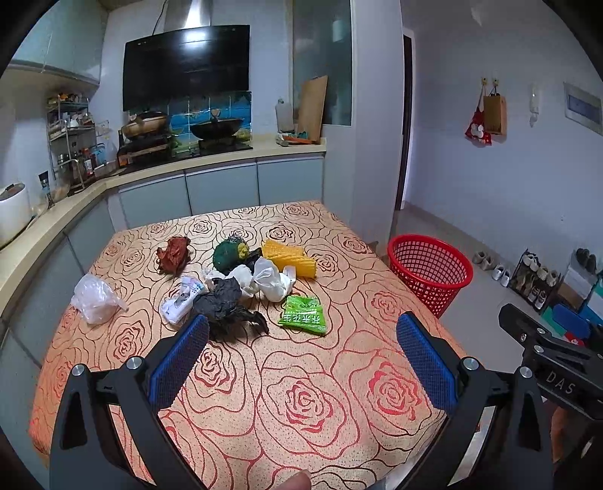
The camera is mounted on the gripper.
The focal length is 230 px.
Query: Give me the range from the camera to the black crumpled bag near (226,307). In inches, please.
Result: 9.8
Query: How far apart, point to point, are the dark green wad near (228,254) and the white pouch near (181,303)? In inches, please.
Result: 4.3
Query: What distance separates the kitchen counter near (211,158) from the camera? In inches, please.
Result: 39.2
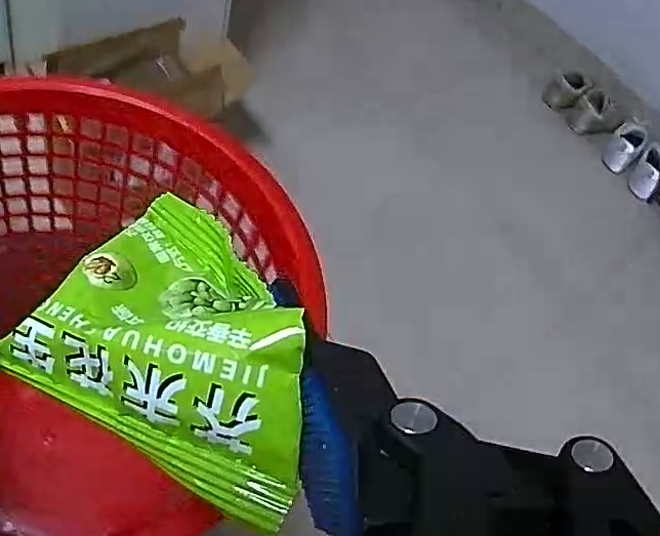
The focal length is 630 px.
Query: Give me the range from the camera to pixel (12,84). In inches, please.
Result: 9.3
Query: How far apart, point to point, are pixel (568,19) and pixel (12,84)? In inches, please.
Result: 70.8
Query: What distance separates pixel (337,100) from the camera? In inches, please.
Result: 54.2
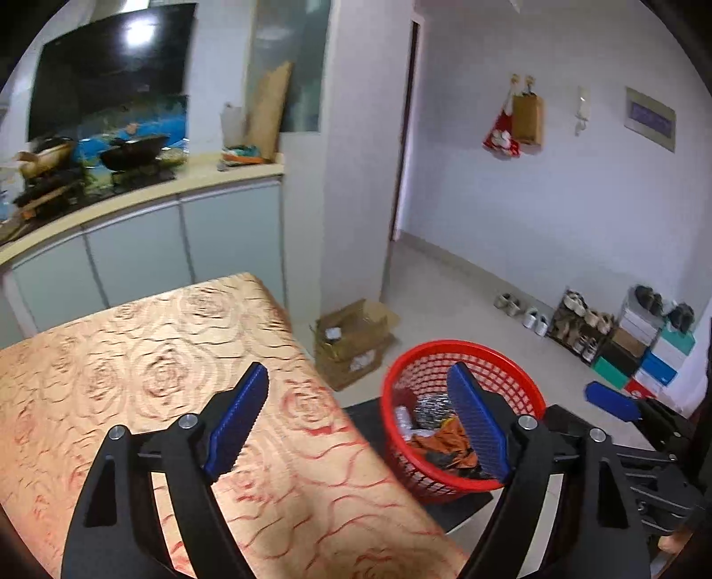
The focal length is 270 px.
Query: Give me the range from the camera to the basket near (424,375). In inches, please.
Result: 14.2
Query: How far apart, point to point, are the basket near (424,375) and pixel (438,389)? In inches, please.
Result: 1.7
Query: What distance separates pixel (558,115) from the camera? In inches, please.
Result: 41.4
